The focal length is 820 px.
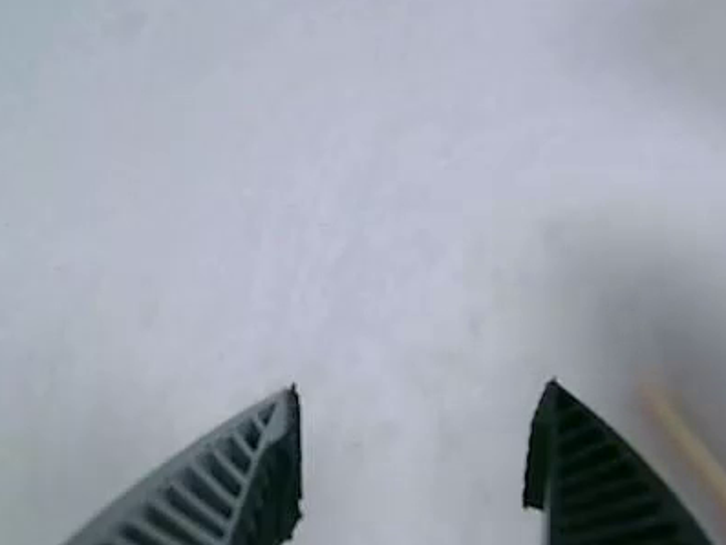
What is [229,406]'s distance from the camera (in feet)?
0.75

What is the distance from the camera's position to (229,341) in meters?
0.24

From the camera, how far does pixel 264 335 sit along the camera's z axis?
0.785ft

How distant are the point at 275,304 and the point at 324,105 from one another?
0.08 metres

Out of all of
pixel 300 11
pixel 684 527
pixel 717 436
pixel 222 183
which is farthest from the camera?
pixel 300 11

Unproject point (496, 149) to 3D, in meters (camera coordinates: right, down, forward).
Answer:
(0.043, -0.040, 0.266)

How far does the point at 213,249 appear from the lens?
26.1cm

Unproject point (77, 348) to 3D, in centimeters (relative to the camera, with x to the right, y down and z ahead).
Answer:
(-8.6, 2.3, 24.7)

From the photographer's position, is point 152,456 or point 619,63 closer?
point 152,456

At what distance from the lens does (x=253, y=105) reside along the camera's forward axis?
29.7 cm

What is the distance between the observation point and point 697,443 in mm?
203

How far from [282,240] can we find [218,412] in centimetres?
6.0

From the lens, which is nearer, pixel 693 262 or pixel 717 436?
pixel 717 436

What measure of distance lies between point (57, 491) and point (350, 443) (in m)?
0.08

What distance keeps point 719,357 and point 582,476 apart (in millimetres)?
124

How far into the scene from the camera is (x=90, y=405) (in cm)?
23.5

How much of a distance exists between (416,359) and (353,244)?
0.149 ft

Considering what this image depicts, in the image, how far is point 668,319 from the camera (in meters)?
0.22

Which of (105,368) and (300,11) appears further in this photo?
(300,11)

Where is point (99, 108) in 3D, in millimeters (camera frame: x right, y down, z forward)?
(-99, -62, 309)

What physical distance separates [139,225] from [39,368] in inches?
2.21

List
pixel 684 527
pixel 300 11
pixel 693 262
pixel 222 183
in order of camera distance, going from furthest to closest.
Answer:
pixel 300 11
pixel 222 183
pixel 693 262
pixel 684 527

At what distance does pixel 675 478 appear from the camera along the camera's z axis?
19.9cm
